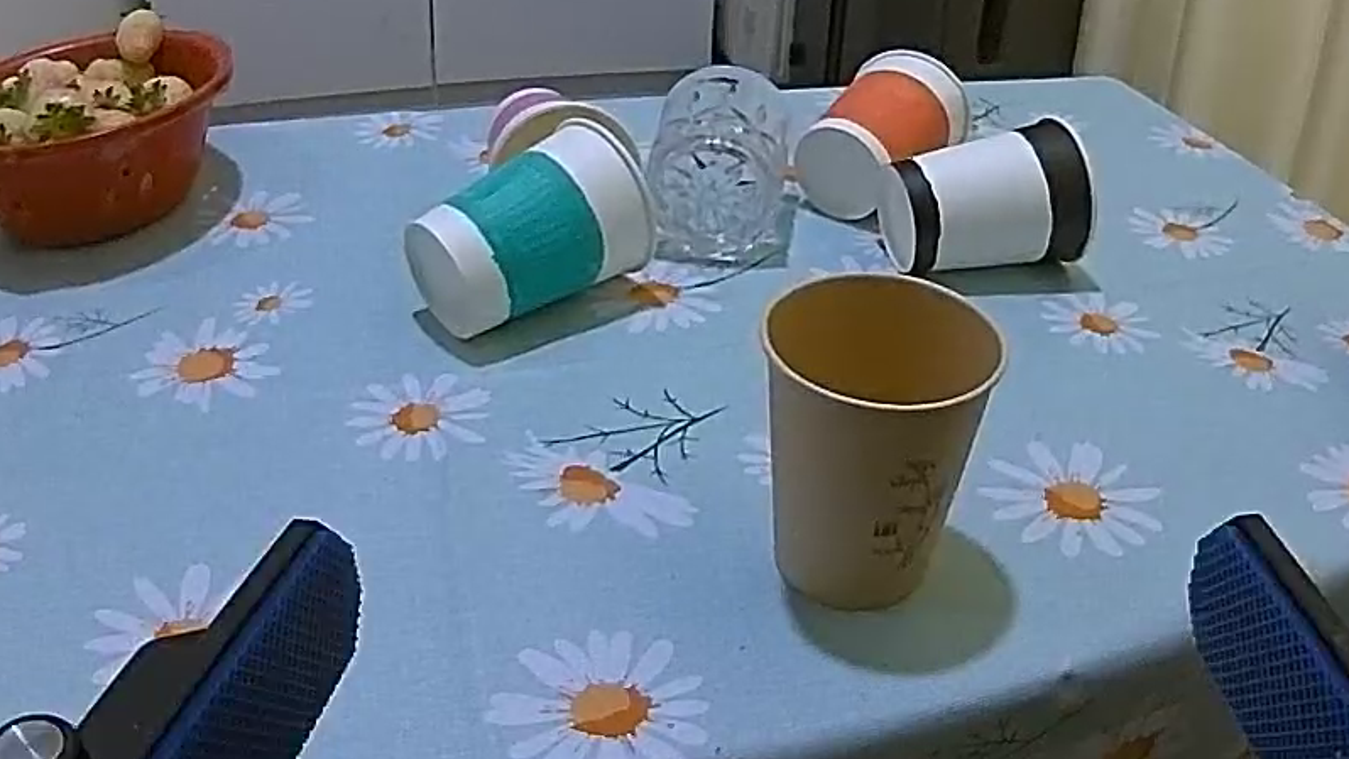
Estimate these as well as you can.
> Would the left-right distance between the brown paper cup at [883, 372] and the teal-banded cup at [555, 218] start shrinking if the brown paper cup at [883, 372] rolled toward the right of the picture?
no
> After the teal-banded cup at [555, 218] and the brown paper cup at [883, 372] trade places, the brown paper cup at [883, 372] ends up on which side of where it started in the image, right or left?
left
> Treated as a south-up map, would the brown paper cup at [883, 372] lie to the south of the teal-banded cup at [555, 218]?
no
